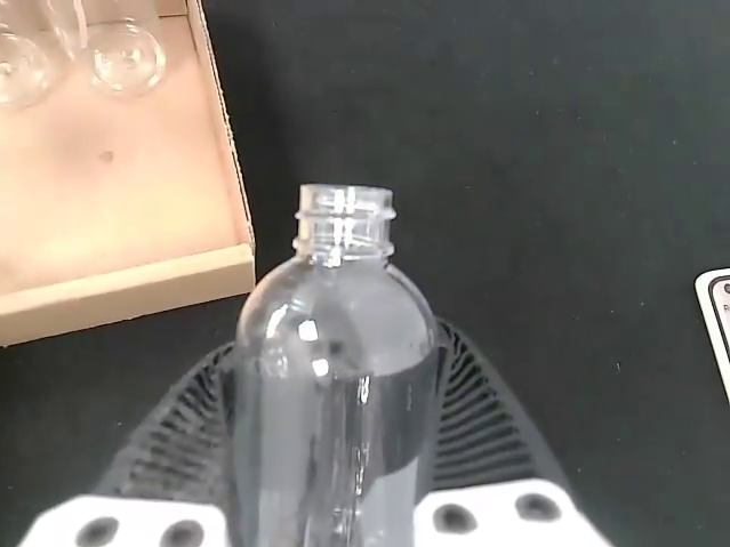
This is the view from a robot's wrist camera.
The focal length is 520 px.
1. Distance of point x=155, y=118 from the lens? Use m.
0.232 m
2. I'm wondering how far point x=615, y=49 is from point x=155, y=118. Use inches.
9.6 in
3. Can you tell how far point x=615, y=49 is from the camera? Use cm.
28.6 cm
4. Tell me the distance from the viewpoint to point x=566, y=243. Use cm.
25.7 cm
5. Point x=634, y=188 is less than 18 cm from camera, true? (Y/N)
N
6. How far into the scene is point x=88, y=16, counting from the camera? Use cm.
21.9 cm
